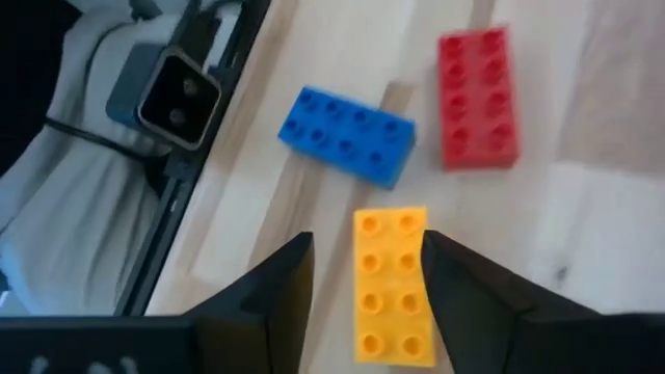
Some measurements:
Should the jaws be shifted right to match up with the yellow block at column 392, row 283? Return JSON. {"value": true}
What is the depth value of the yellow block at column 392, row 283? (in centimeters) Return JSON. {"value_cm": 13.8}
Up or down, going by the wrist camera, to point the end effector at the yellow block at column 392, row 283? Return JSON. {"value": "down"}
